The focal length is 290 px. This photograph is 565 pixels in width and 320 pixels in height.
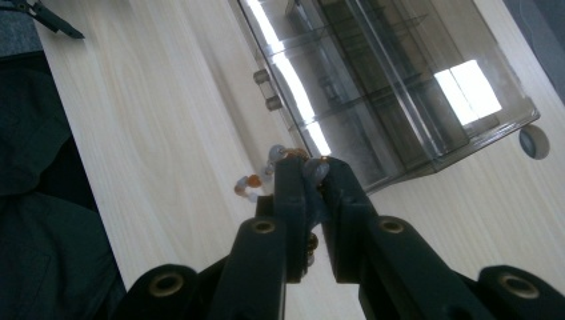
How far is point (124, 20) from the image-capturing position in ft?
1.018

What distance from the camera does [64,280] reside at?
0.318 metres

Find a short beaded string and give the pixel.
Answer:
[255, 184]

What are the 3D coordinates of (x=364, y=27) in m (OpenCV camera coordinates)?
(0.069, -0.111, 0.241)

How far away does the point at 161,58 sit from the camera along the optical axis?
1.016ft

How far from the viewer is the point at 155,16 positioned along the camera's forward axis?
318mm

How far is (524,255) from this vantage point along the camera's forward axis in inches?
13.67

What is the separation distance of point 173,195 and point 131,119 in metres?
0.089

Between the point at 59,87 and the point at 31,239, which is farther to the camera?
the point at 31,239

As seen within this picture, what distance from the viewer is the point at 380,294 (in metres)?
0.068

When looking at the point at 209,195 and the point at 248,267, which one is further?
the point at 209,195

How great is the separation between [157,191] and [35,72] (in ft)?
0.878

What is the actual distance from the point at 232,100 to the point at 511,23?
43.2 centimetres

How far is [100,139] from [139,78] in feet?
0.242

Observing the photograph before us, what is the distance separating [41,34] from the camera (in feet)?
0.951

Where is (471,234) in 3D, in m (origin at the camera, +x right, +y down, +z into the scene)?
(0.223, 0.087, 0.339)

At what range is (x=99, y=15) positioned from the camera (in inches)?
12.06

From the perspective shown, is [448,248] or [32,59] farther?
[32,59]
